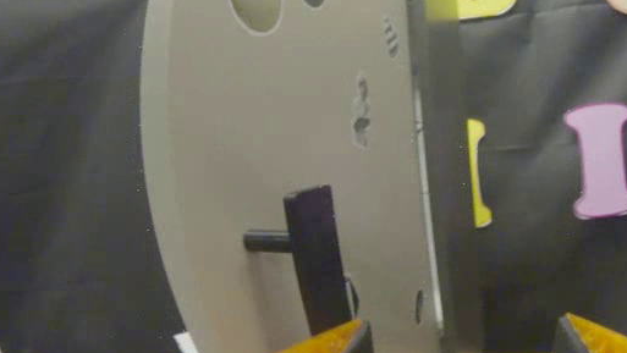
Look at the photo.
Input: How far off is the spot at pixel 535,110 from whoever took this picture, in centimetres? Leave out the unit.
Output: 83.4
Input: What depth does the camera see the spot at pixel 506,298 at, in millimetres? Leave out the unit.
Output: 909
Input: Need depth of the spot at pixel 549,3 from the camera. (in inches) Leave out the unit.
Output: 31.0
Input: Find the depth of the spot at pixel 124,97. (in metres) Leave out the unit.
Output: 1.364
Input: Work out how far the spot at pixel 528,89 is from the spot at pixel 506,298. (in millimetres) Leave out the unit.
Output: 625
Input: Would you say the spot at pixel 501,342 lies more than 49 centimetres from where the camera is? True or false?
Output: true
